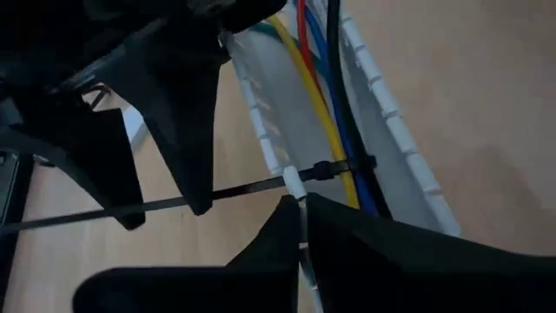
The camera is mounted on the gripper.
The z-distance from the camera to the spot at <145, 155> is 27.3 cm.
Of the two, the spot at <533, 140> and the spot at <429, 108>, the one nearest the camera is the spot at <533, 140>.
The spot at <57, 240> is at a depth of 30.5 cm.
In camera coordinates, the spot at <210, 123> has a depth of 13.8 cm.
The vector from the spot at <210, 123> to the spot at <57, 240> has a length of 28.9 cm.
